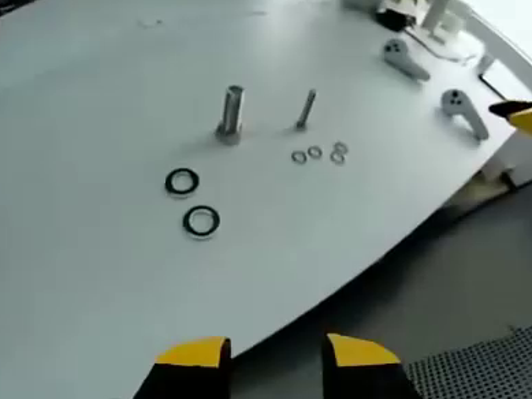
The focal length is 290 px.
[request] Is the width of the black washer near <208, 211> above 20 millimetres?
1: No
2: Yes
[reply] 2: Yes
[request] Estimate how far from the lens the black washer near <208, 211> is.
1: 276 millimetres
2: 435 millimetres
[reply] 1: 276 millimetres
